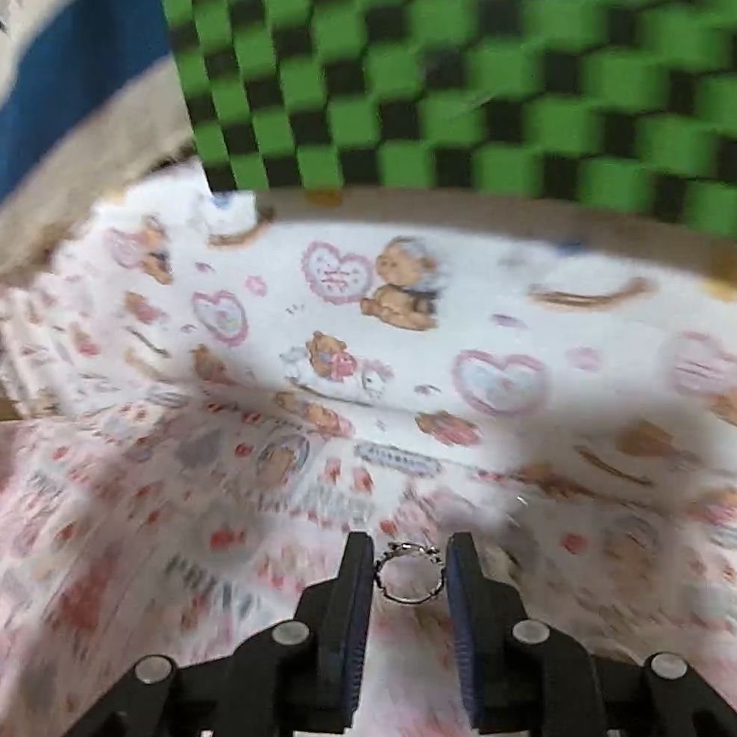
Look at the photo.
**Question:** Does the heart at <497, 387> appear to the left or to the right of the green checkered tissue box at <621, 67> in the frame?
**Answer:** left

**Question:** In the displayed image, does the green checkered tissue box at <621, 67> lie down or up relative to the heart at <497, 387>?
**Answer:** up

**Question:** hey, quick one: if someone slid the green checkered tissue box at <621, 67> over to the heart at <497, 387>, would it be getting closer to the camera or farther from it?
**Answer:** farther

